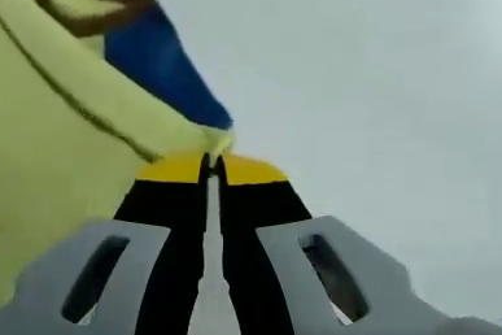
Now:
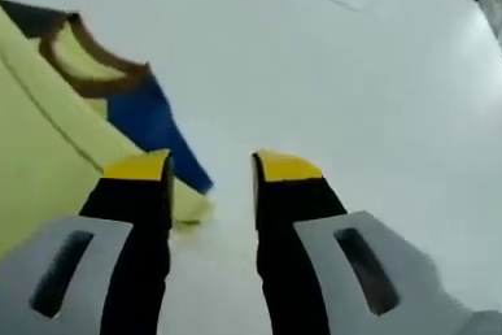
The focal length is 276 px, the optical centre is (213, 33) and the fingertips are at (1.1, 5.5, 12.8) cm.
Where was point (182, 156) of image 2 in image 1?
[194, 89]
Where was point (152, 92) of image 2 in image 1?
[155, 18]
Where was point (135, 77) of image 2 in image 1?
[135, 5]
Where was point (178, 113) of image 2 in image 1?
[185, 38]
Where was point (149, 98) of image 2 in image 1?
[152, 23]
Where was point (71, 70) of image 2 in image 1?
[68, 12]
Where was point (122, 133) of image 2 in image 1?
[124, 74]
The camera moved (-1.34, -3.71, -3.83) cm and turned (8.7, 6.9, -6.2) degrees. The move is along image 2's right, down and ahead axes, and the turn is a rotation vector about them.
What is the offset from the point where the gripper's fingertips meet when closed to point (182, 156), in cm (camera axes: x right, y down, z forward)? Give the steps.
In image 1: (194, 89)
Lens distortion: small
Corrected for the turn = (194, 89) rotated by (-8.7, -6.9, 6.2) degrees = (150, 131)
Disparity in x = 150 - 182 = -32 px
Pixels from centre = 150 - 213 = -63 px
Depth = (focal length * move right - pixels from centre * move ahead) / disparity = (276 * (-1.34) - (-63) * (-3.83)) / (-32) = (-369.84 - 241.29) / (-32) = -611.13 / (-32) = 19.1 cm
Right of the camera: about -2.3 cm
Down from the camera: about 9.2 cm
From the fingertips = (right, down, depth) - fingertips = (-2.3, 9.2, 19.1) - (1.1, 5.5, 12.8) = (-3.4, 3.7, 6.3) cm
Would the fingertips close on that exact spot? no
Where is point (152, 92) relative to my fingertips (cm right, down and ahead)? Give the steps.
In image 1: (155, 18)
Lens distortion: small
Corrected for the turn = (155, 18) rotated by (-8.7, -6.9, 6.2) degrees = (119, 52)
Disparity in y = 52 - 92 = -40 px
Pixels from centre = 52 - 33 = 19 px
Depth = (focal length * move down - pixels from centre * move ahead) / disparity = (276 * (-3.71) - 19 * (-3.83)) / (-40) = (-1023.96 - (-72.77)) / (-40) = -951.19 / (-40) = 23.8 cm
Right of the camera: about -5.4 cm
Down from the camera: about 5.3 cm
From the fingertips = (right, down, depth) - fingertips = (-5.4, 5.3, 23.8) - (1.1, 5.5, 12.8) = (-6.5, -0.2, 11.0) cm
Would the fingertips close on that exact spot? no
